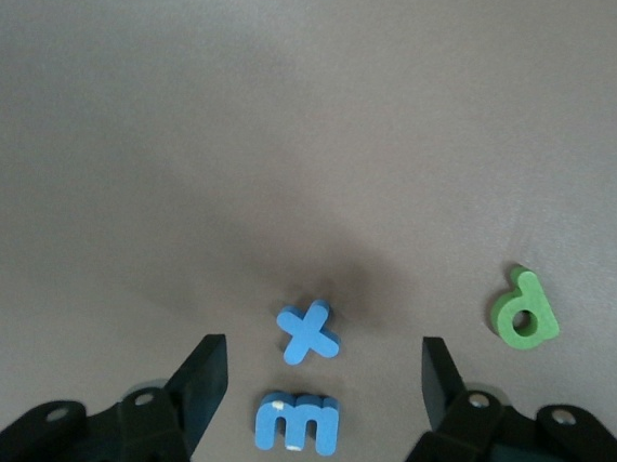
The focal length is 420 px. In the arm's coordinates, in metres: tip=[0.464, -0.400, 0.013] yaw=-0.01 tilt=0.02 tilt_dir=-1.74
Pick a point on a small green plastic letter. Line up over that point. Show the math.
Small green plastic letter: pixel (525, 299)
Going straight down, the gripper lands at: (325, 350)
Error right in the picture ~ 0.085 m
Error up in the picture ~ 0.021 m
Picture right, in the arm's axes = (cos(yaw), sin(yaw)) = (cos(-0.01), sin(-0.01)) = (1.000, -0.010)
Picture up, in the arm's axes = (-sin(yaw), cos(yaw)) = (0.010, 1.000)
Move = error right * picture right + error up * picture up = 0.085 * (1.000, -0.010) + 0.021 * (0.010, 1.000) = (0.085, 0.020) m
Goal = tip + move = (0.464, -0.400) + (0.085, 0.020) = (0.549, -0.380) m
Distance to move = sqrt(0.085**2 + 0.020**2) = 0.087 m
Already lined up (within 0.02 m)? 0.087 >= 0.02, so no
